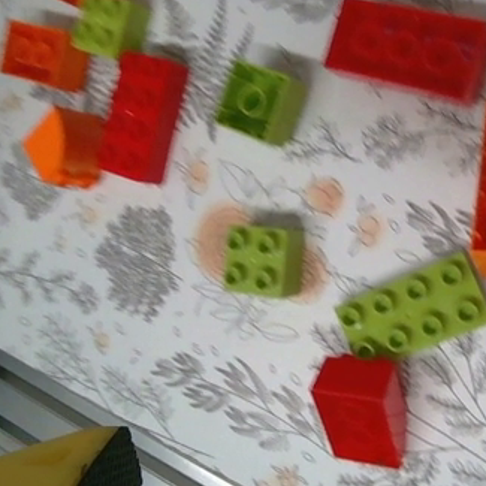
If I push the long green brick seen at 417,304 from its left side, will it move away from the centre or toward the centre of the photo?
1. away from the centre
2. toward the centre
1
If the camera pans steadily, which direction, right or left, makes the long green brick seen at 417,304 drop out of view soonest?
1. left
2. right
1
